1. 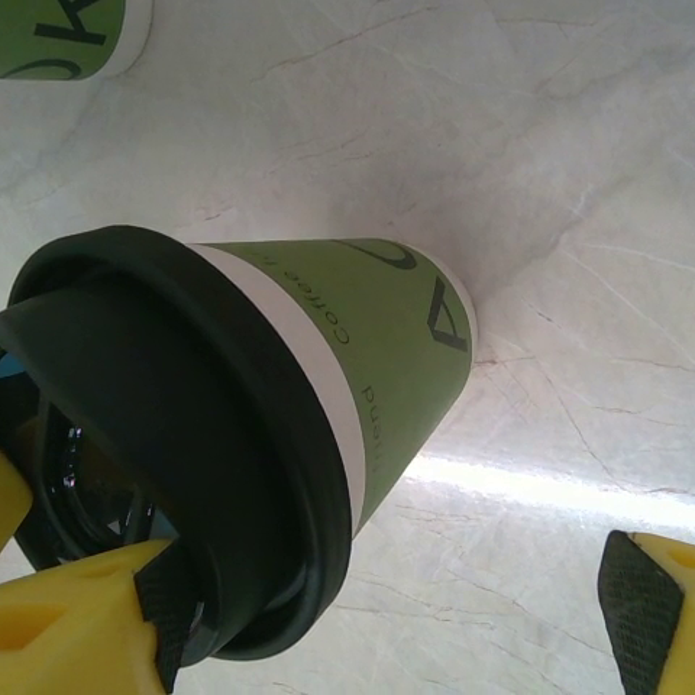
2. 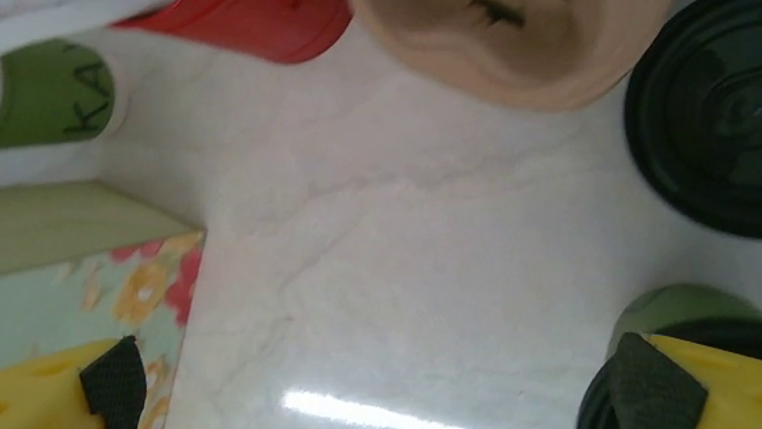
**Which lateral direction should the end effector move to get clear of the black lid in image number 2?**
left

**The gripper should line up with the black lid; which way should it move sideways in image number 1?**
left

